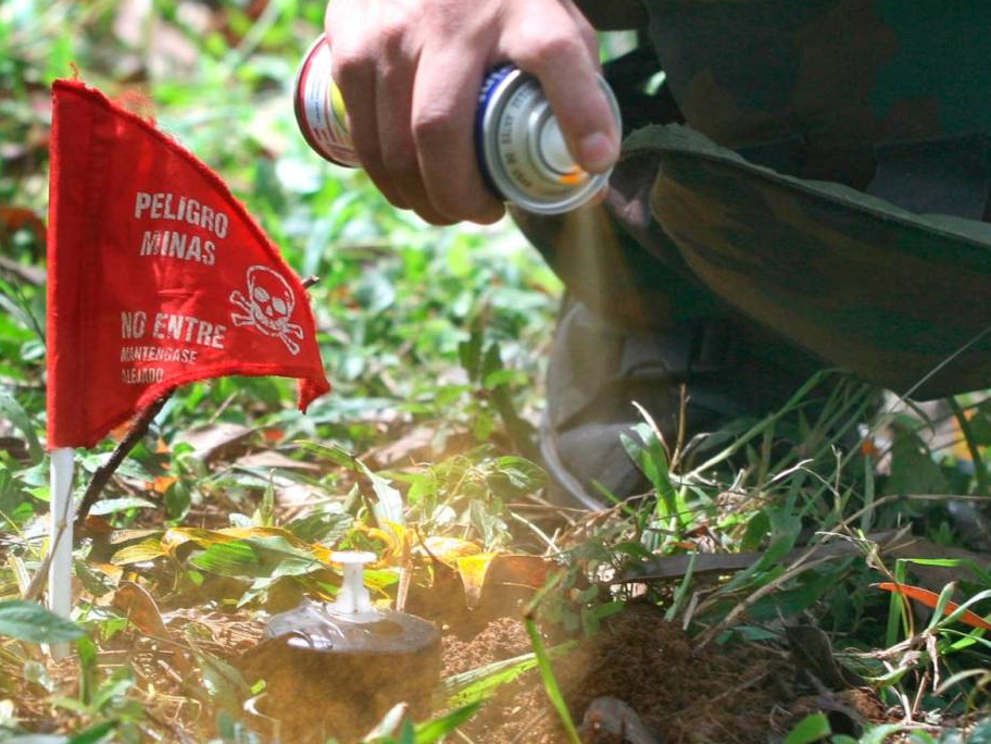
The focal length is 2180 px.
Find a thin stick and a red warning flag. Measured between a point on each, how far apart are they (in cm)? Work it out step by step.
Thin stick: pixel (61, 540), depth ≈ 95.5 cm
Red warning flag: pixel (155, 275), depth ≈ 97.8 cm
Difference across the image ≈ 12.3 cm
Depth difference = 97.8 - 95.5 = 2.3 cm
Total distance = sqrt(difference across the image^2 + depth difference^2) = sqrt(12.3^2 + 2.3^2) = 12.5 cm
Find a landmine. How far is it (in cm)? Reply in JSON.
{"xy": [343, 661], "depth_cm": 94.3}
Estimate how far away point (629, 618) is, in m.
1.019
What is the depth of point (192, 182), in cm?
97.7
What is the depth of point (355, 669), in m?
0.945
